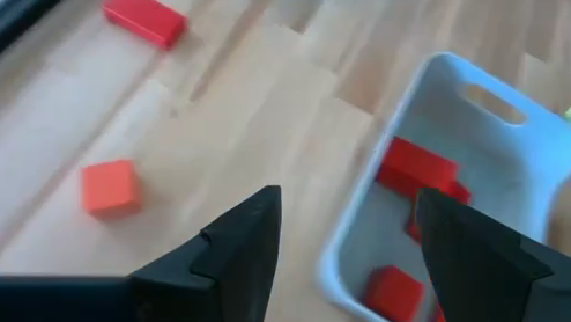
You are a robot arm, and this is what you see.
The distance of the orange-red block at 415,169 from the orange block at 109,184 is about 212 mm.
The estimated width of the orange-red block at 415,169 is 53 mm.
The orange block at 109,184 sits 236 mm from the camera.
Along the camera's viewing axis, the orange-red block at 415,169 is 285 mm out.
